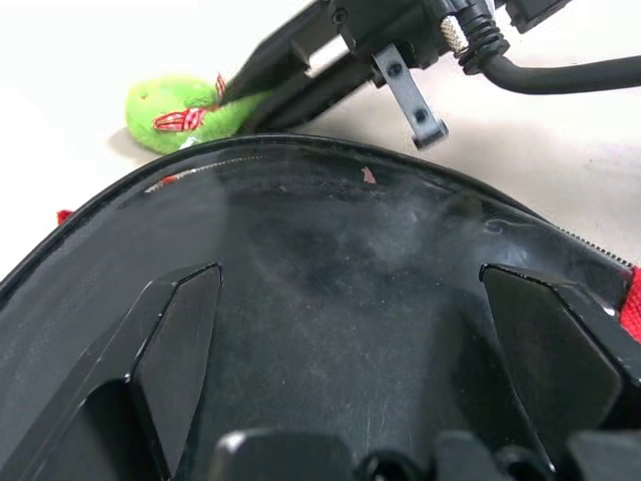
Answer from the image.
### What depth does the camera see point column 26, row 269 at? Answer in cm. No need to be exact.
Around 12 cm

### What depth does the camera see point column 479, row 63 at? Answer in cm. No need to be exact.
Around 13 cm

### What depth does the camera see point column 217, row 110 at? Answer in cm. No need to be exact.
Around 18 cm

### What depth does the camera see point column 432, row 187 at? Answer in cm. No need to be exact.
Around 14 cm

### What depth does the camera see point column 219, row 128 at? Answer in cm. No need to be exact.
Around 18 cm

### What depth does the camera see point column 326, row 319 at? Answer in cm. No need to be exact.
Around 11 cm

